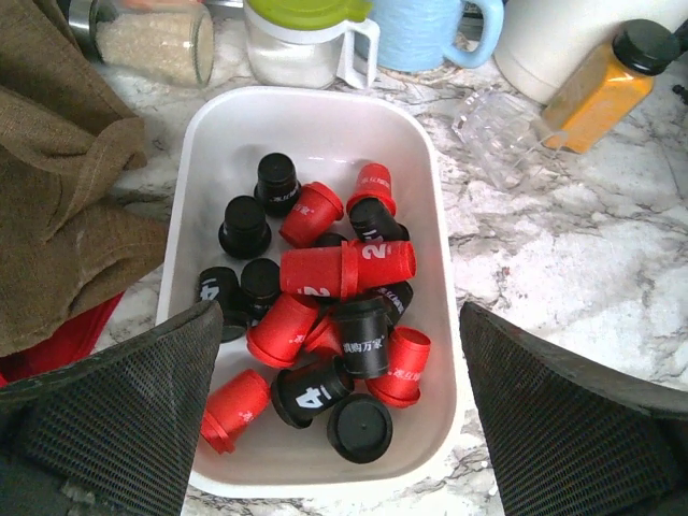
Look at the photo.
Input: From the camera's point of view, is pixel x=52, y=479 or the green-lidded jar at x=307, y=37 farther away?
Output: green-lidded jar at x=307, y=37
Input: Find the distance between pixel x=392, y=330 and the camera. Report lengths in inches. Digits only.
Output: 10.2
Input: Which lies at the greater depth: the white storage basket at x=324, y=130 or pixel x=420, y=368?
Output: white storage basket at x=324, y=130
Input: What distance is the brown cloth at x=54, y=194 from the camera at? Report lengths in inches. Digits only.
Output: 11.3
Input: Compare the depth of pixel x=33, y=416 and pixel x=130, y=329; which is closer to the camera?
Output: pixel x=33, y=416
